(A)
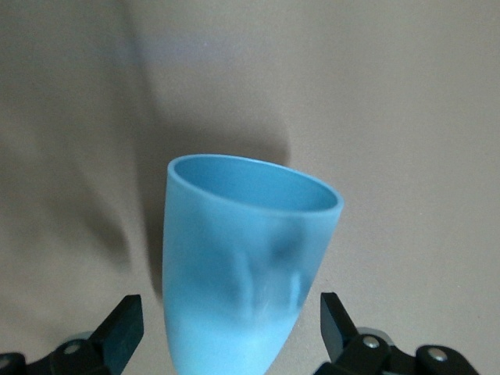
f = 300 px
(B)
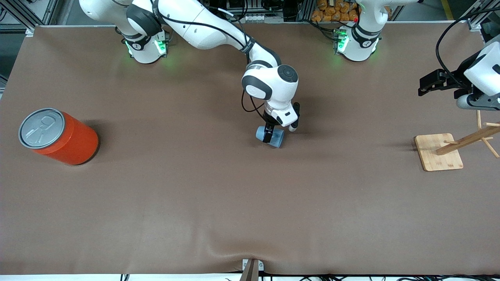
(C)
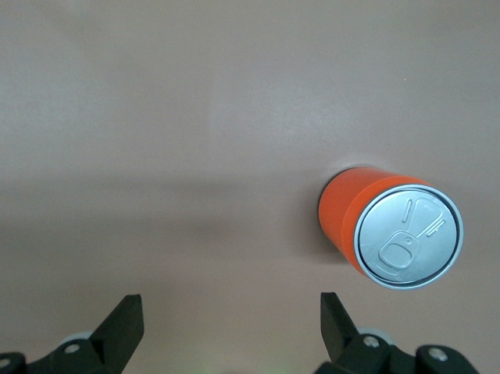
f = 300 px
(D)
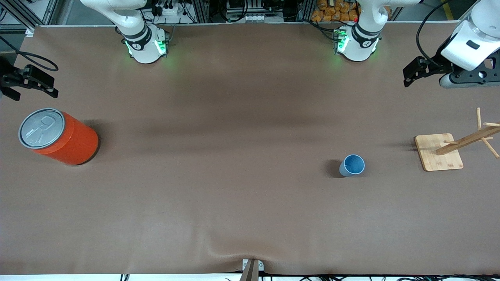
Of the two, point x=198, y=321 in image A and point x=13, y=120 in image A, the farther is point x=13, y=120 in image A.
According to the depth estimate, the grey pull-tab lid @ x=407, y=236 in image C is 44.4 cm from the camera.
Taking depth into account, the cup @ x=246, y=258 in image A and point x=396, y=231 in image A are 13.5 cm apart.
